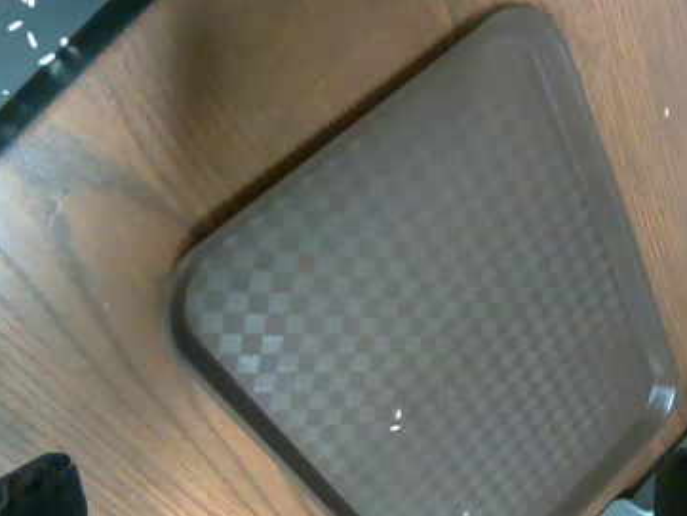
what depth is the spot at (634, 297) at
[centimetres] ~50.2 cm.
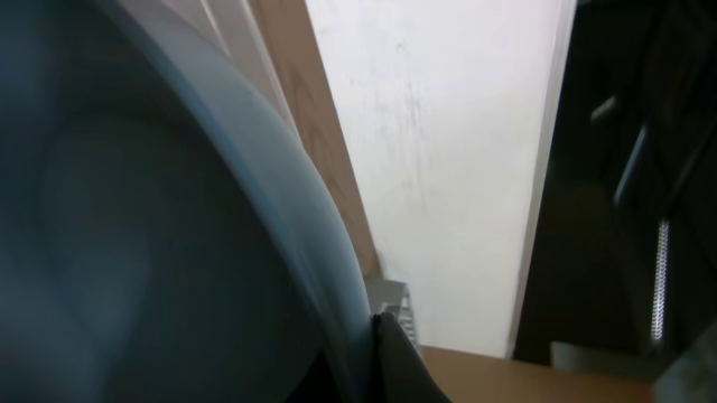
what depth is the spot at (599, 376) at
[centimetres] ~122.0 cm.
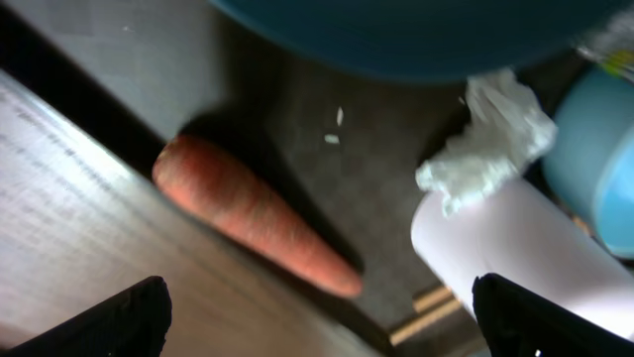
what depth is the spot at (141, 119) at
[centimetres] ~12.8 cm.
